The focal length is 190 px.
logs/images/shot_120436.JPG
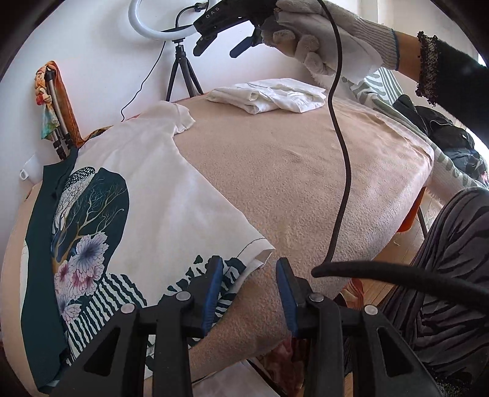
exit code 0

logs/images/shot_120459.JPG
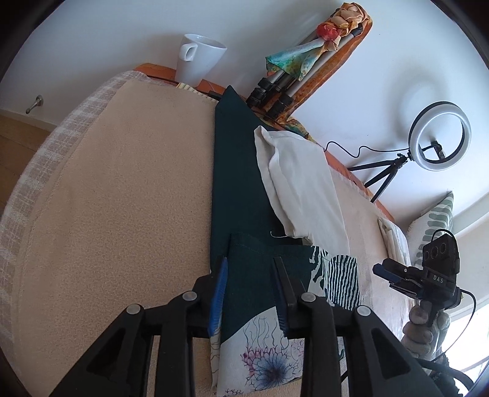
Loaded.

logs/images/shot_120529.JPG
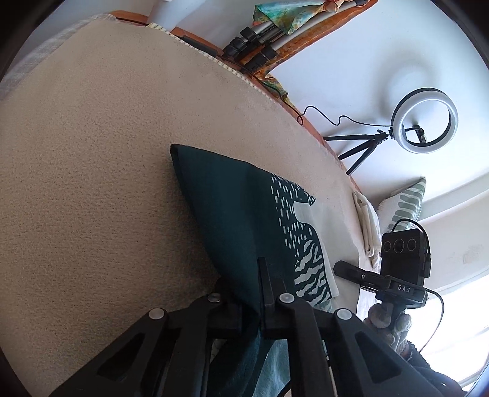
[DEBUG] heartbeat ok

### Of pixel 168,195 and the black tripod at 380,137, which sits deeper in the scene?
The black tripod at 380,137.

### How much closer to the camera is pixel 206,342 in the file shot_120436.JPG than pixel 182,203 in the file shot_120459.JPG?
2.9 inches.

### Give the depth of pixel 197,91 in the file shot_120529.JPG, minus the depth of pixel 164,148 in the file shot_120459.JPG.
-1.1 inches.

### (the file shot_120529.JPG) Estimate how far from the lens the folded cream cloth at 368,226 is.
17.6 inches.

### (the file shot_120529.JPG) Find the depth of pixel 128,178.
3.7 inches.

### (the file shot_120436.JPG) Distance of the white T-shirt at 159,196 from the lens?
7.6 inches.

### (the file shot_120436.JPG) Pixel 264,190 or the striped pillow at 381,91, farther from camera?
The striped pillow at 381,91.

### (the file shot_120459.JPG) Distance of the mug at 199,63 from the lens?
9.3 inches.

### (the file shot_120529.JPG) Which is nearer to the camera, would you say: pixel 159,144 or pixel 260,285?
Pixel 260,285.

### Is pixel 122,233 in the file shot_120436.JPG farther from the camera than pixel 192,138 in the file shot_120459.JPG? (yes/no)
No.

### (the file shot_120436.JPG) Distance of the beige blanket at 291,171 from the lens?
8.4 inches.

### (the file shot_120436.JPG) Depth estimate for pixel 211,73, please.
20.5 inches.

